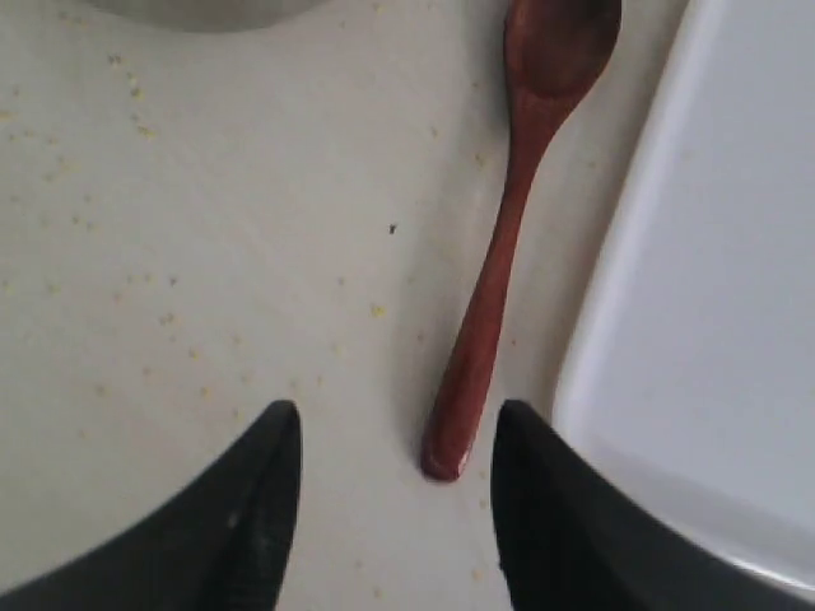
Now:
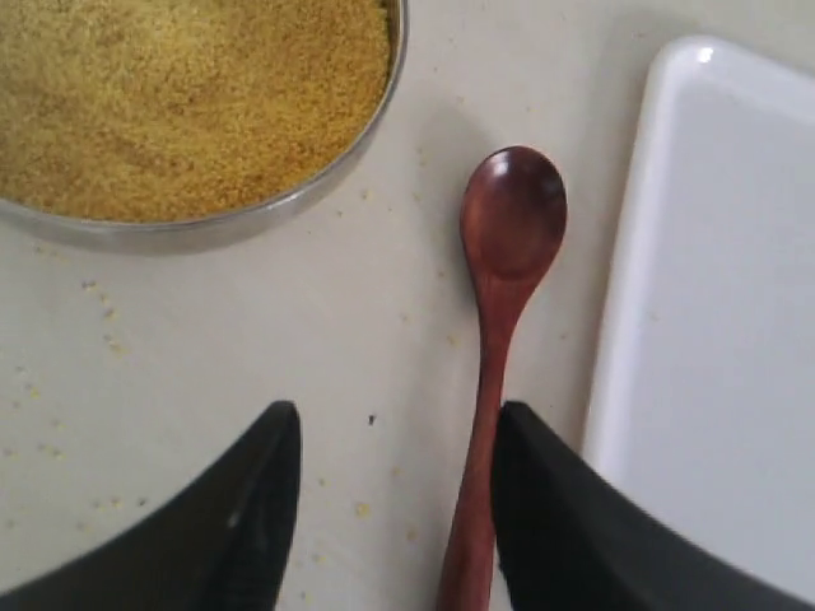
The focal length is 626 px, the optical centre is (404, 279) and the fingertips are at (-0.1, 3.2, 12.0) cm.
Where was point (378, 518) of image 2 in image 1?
[392, 319]
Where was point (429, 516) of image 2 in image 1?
[439, 321]
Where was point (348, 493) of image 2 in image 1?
[365, 294]
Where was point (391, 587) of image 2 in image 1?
[398, 378]
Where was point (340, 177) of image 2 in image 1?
out of view
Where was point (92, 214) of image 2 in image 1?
out of view
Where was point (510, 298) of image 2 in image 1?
[544, 119]
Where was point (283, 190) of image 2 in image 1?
out of view
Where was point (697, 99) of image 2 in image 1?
out of view
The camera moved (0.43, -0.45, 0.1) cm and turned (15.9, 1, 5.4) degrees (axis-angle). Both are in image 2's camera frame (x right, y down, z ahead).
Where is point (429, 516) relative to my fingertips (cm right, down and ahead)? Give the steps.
Match in image 1: (439, 321)
Lens distortion: small, but there's too little parallax to triangulate reliably
Depth: about 20.5 cm
Right of the camera = (x - centre x) * depth / focal length = (429 - 404) * 20.5 / 626 = 0.8 cm
Down from the camera = (y - centre y) * depth / focal length = (516 - 279) * 20.5 / 626 = 7.8 cm
From the fingertips = (right, down, depth) - fingertips = (0.8, 7.8, 20.5) - (-0.1, 3.2, 12.0) = (0.9, 4.6, 8.5) cm
If I closed now, would that point be between the fingertips? no
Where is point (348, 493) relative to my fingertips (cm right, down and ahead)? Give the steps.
Match in image 1: (365, 294)
Lens distortion: small
Without the rotation = (365, 294) rotated by (-15.9, -1, -5.4) degrees = (362, 478)
Shift in y = 478 - 493 = -15 px
Pixels from centre = 478 - 279 = 199 px
Depth = (focal length * move down - pixels from centre * move ahead) / shift = (626 * (-0.45) - 199 * 0.1) / (-15) = (-281.7 - 19.9) / (-15) = -301.6 / (-15) = 20.1 cm
Right of the camera = (x - centre x) * depth / focal length = (348 - 404) * 20.1 / 626 = -1.8 cm
Down from the camera = (y - centre y) * depth / focal length = (493 - 279) * 20.1 / 626 = 6.9 cm
From the fingertips = (right, down, depth) - fingertips = (-1.8, 6.9, 20.1) - (-0.1, 3.2, 12.0) = (-1.7, 3.7, 8.1) cm
If I closed now, would that point be between the fingertips? no
